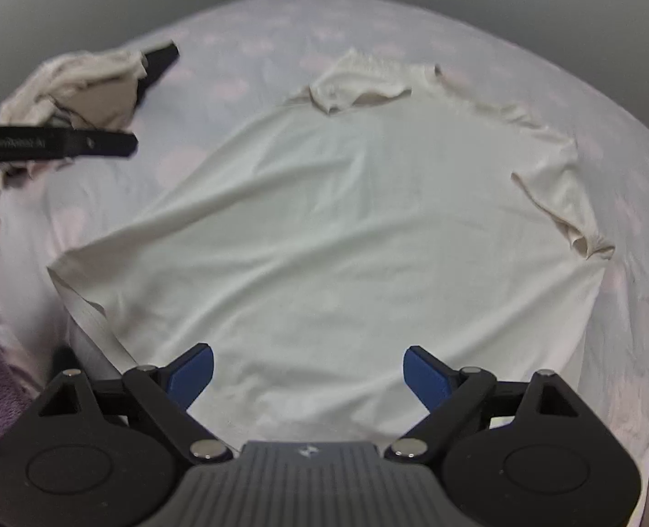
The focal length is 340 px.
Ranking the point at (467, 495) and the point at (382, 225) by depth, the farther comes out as the point at (382, 225).
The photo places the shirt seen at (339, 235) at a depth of 32.9 cm.
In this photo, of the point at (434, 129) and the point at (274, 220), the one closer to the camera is the point at (274, 220).
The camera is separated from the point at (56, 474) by 3.6 cm.
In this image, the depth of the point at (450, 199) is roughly 36.8 cm.
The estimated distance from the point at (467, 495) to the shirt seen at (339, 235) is 29.5 cm.
